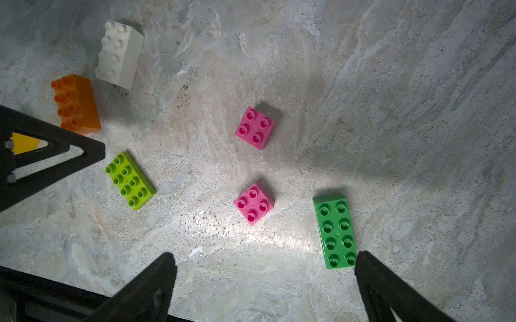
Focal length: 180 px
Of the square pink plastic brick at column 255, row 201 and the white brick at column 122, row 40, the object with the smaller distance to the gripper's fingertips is the square pink plastic brick.
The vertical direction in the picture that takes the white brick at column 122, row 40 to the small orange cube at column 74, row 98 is down.
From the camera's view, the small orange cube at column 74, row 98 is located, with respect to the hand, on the left.
